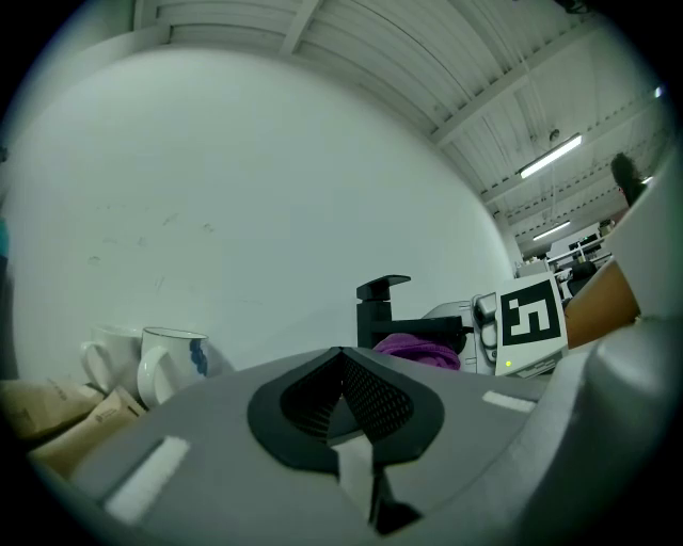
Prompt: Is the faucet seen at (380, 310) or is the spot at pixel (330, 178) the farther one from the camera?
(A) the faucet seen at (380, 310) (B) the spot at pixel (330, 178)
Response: B

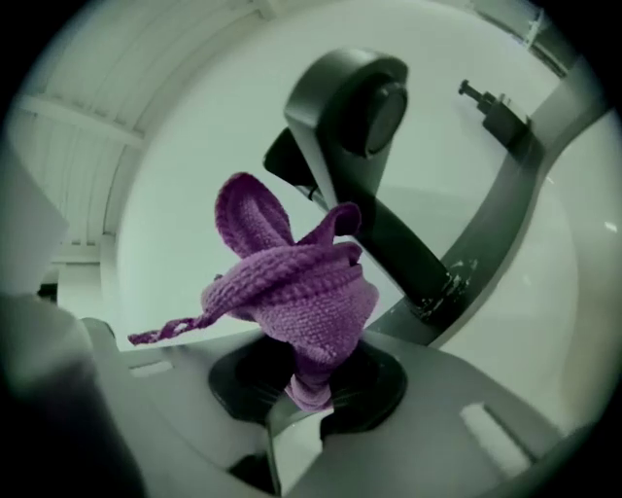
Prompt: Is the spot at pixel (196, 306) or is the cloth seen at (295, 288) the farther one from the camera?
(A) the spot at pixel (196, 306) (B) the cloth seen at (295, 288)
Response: A

